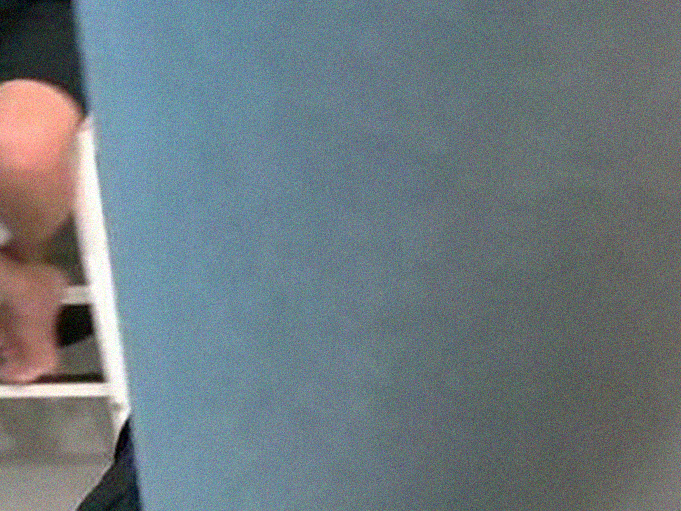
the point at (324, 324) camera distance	5.4 cm.
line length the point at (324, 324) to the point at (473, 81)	1.7 cm.
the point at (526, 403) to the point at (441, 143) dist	1.7 cm.
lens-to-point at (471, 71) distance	4.9 cm.
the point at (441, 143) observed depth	5.0 cm.
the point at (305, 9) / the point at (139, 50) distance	1.2 cm.
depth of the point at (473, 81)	4.9 cm.
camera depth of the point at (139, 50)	5.4 cm.
